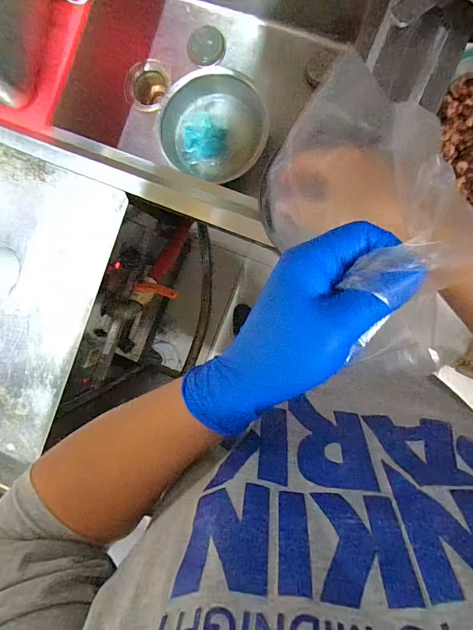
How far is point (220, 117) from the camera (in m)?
0.734
